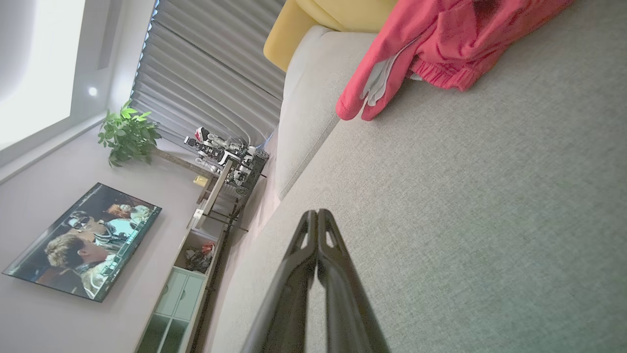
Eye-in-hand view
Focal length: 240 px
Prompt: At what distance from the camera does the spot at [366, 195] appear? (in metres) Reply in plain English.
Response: The estimated depth of the spot at [366, 195] from the camera is 0.262 metres.

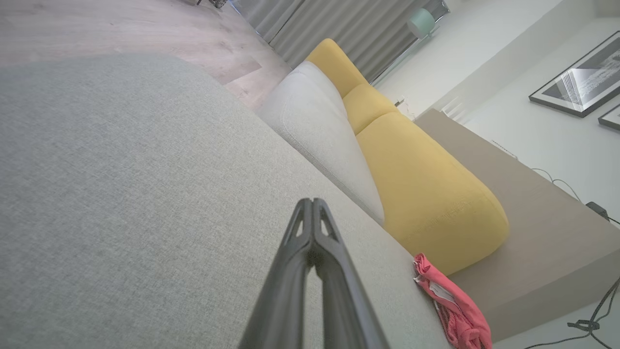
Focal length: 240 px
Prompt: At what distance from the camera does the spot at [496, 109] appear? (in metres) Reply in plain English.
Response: The estimated depth of the spot at [496, 109] from the camera is 1.686 metres.

